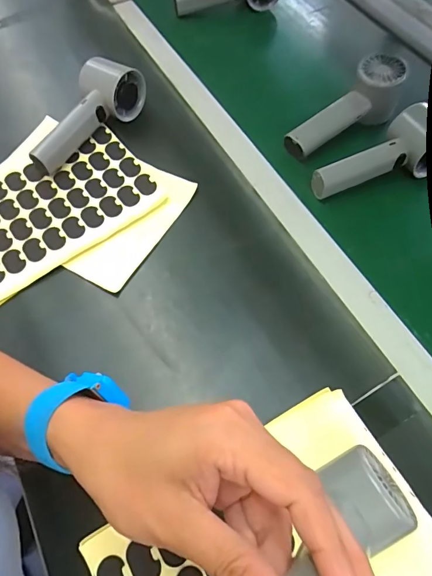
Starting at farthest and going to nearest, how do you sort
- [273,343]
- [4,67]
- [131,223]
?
[4,67] > [131,223] > [273,343]

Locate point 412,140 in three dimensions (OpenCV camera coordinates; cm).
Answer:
(20.5, -15.3, 42.0)

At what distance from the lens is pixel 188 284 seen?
391mm

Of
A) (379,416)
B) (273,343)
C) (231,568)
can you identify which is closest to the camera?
(231,568)

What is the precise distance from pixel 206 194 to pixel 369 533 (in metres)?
0.330

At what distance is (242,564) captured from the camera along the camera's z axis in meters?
0.150

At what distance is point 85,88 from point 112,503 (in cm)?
45.2

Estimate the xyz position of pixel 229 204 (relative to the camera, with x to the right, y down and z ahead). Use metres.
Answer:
(0.014, -0.087, 0.421)

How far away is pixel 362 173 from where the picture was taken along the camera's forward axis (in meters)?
0.419

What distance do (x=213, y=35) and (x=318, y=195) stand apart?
352mm

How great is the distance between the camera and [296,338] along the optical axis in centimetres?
36.1

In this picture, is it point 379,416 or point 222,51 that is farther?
point 222,51

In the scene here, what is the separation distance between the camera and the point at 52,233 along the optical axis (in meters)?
0.415

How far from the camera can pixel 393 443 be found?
0.312 m

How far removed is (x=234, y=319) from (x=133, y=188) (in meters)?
0.182

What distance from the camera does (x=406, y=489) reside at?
0.294 meters

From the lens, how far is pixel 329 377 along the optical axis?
0.341 m

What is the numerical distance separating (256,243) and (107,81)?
0.844 feet

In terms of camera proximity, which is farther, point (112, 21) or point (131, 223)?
point (112, 21)

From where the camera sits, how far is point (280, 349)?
1.182 feet

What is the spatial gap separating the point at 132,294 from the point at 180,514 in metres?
0.250

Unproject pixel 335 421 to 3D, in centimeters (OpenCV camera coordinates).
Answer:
(9.2, 10.4, 31.2)

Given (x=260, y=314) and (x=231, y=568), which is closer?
(x=231, y=568)
